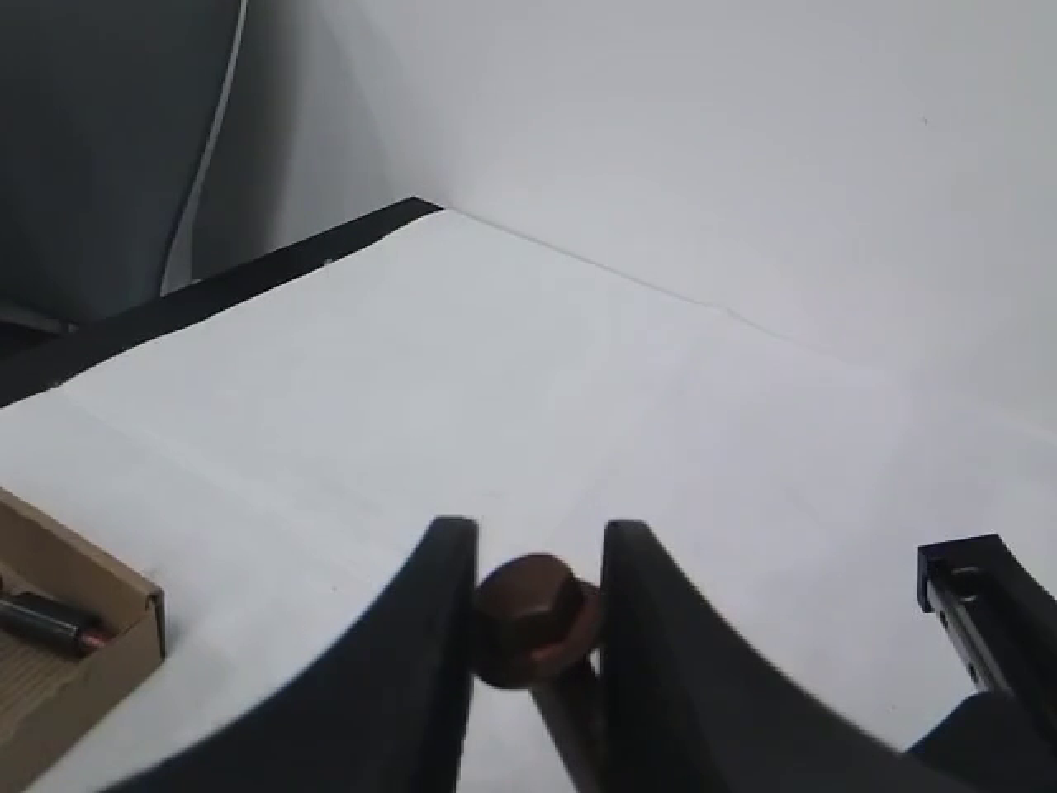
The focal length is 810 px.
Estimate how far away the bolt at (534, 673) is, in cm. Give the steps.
True size ≈ 1.6 cm
Opposite edges: (478, 674), (595, 672)
Apparent size = √((595 − 478)² + (674 − 672)²) = 117 px
Distance = focal length × true size / apparent size = 810 × 1.6 / 117 = 11.1 cm
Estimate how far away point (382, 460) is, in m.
0.457
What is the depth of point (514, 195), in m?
0.721
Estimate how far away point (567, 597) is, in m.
0.107
